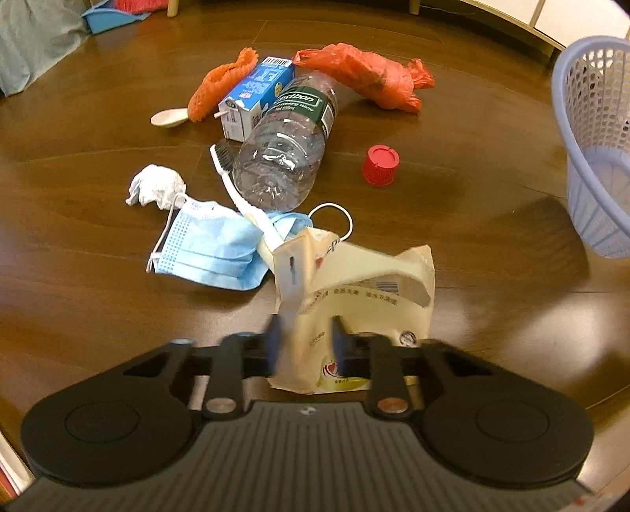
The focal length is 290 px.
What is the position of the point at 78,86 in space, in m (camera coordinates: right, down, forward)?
(-0.478, -0.339, 0.405)

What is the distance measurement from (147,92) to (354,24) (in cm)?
45.3

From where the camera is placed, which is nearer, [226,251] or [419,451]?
[419,451]

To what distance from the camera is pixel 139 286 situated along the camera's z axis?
0.226 meters

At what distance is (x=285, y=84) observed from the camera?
1.019ft

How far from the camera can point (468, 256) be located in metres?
0.254

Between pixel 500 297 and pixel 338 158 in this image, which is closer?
pixel 500 297

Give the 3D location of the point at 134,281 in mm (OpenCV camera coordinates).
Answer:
(-152, 30, 228)

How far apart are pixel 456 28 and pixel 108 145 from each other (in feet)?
2.891

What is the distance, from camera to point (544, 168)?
328 millimetres

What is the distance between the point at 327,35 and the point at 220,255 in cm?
49.9

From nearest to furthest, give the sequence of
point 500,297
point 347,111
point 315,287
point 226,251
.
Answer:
point 315,287
point 226,251
point 500,297
point 347,111

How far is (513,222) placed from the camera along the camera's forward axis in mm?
276

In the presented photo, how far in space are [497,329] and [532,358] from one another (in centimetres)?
5.7

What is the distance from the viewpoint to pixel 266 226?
0.218 metres

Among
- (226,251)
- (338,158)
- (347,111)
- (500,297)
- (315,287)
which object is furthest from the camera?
(347,111)

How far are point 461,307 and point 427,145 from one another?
19.8 cm

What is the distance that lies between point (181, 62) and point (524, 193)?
0.572 meters

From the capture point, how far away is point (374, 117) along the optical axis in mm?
335

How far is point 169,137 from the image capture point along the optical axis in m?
0.311

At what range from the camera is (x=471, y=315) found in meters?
0.227

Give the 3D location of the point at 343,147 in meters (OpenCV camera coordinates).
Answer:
(0.042, -0.110, 0.306)
